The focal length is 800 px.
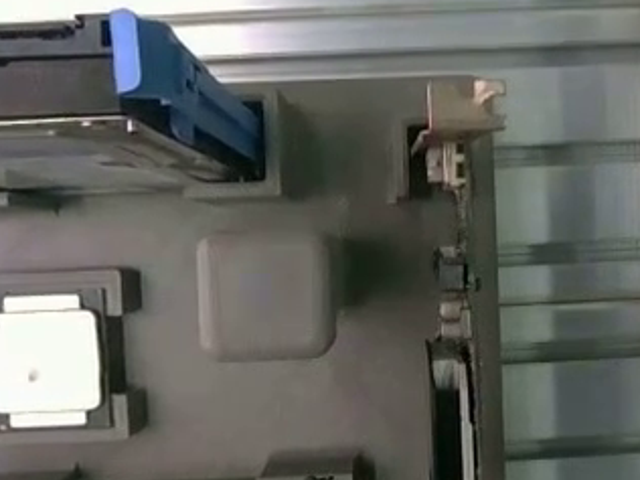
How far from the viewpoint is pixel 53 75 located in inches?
6.77

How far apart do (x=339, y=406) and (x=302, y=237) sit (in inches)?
6.16

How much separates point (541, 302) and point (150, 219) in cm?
15.8

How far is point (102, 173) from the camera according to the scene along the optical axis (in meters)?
0.258

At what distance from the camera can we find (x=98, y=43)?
173 mm

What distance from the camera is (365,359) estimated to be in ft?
1.041

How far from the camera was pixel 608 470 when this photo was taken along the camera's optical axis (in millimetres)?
310

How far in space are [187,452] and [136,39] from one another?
0.205 meters

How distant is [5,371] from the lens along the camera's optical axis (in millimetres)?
314

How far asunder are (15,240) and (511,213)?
0.641ft

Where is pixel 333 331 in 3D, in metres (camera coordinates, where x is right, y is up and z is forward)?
(0.003, -0.021, 0.180)

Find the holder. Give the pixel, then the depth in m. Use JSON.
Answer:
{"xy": [191, 420], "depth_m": 0.323}

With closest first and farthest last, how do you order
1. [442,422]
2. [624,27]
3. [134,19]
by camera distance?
1. [134,19]
2. [442,422]
3. [624,27]

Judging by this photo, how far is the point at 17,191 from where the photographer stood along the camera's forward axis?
29.7 centimetres

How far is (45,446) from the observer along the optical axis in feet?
1.069

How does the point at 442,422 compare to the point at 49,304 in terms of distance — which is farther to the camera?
the point at 49,304

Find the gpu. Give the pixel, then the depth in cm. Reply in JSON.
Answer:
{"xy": [456, 470], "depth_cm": 23.6}

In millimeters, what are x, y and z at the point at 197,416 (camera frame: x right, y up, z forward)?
(-47, -70, 323)

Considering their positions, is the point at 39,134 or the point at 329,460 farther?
the point at 329,460
